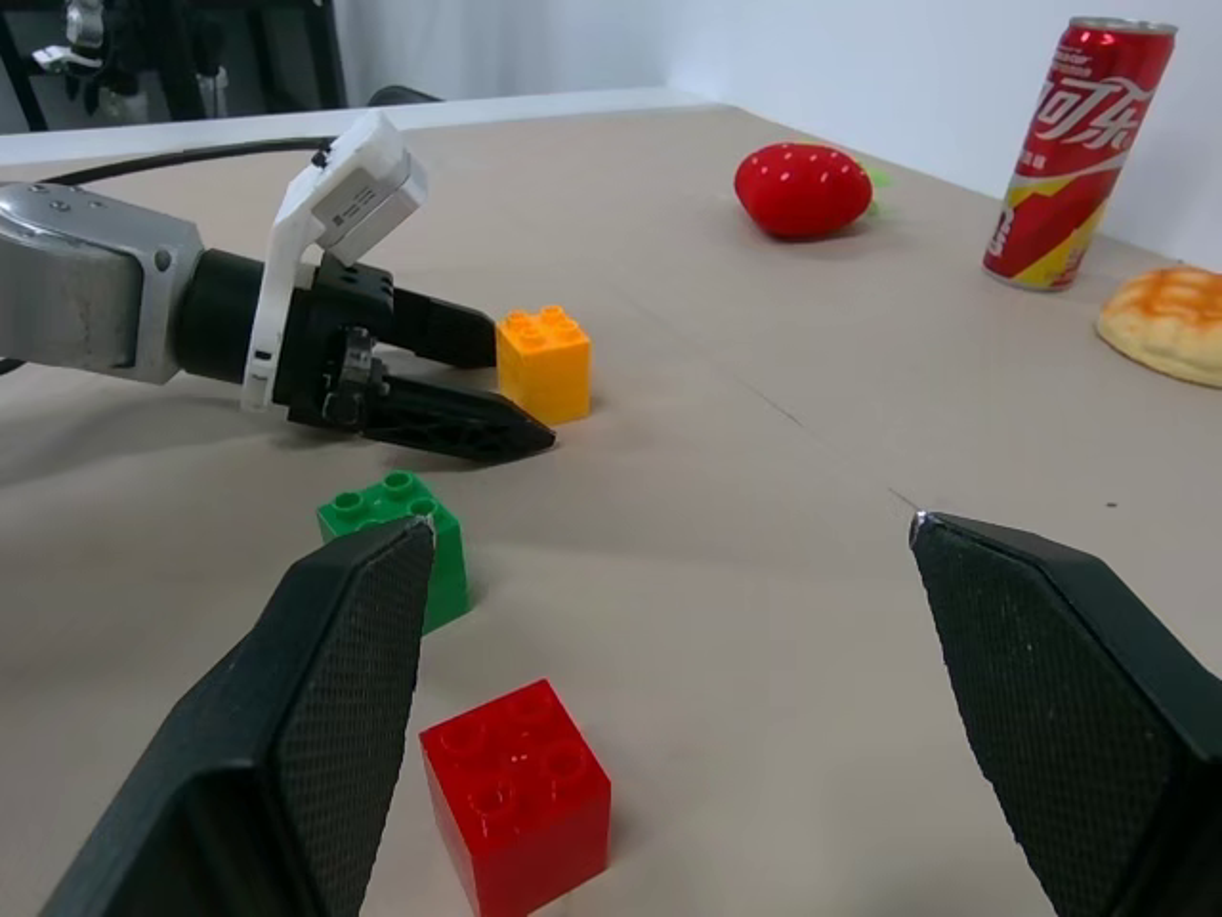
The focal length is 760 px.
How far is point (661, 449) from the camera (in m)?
0.309
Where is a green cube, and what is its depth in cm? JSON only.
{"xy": [396, 497], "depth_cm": 21.8}
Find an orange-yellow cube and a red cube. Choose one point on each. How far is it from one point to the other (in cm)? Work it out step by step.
Orange-yellow cube: at (541, 348), depth ≈ 30.3 cm
Red cube: at (520, 788), depth ≈ 15.3 cm
Difference across the image ≈ 11.1 cm
Depth difference = 30.3 - 15.3 = 15.0 cm
Total distance = √(difference across the image² + depth difference²) = √(11.1² + 15.0²) = 18.7 cm
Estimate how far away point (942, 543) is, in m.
0.094
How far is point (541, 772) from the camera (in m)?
0.155
